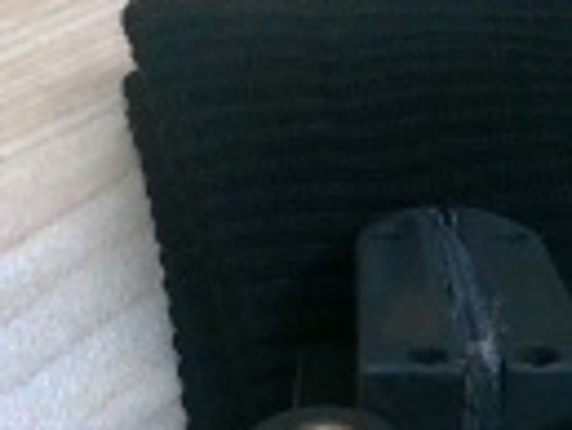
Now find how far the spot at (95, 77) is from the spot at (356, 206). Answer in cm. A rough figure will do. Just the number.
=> 5
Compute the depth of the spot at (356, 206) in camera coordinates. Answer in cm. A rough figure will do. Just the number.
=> 10
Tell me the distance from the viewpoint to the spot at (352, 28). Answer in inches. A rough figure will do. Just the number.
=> 4
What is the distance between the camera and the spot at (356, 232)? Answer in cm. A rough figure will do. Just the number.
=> 10
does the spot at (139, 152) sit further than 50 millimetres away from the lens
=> yes
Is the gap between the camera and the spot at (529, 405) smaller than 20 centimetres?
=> yes
